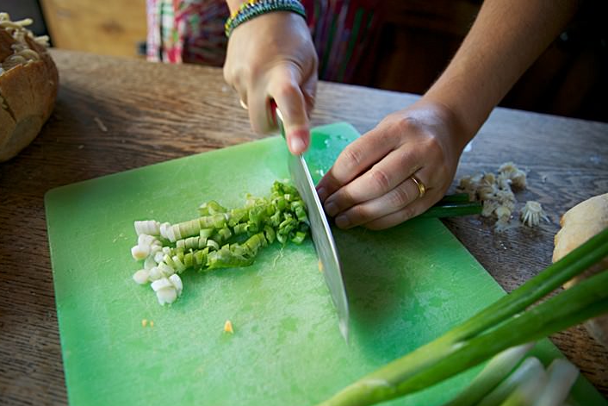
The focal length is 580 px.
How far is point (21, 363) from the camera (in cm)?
38.9
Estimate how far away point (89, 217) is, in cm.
48.1
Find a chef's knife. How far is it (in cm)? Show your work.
Location: (319, 233)
Edges: (276, 107), (345, 340)
Span in pixels = √((345 - 276)² + (340 - 107)²) = 243 px
Actual span ≈ 18.0 cm
Depth = focal length × actual span / span in pixels = 580 × 18.0 / 243 = 43.0 cm
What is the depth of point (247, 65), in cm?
49.0
